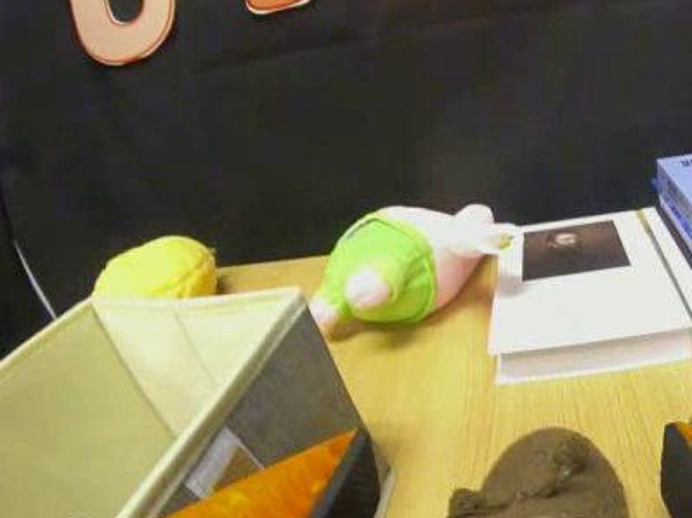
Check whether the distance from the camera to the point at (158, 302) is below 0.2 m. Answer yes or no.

no

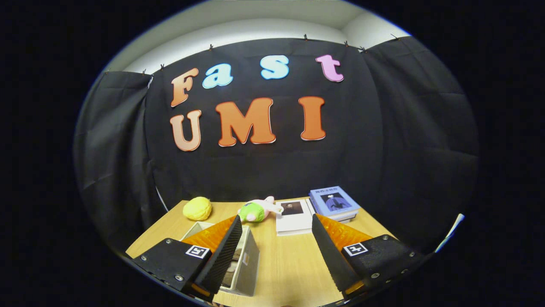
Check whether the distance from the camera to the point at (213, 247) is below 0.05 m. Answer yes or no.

no

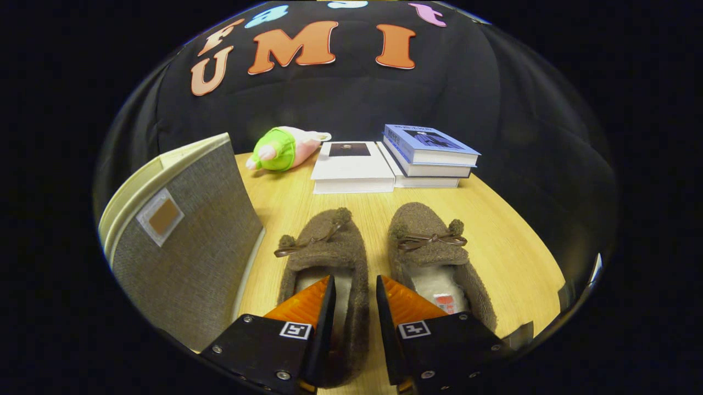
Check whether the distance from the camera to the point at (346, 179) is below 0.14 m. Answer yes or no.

no

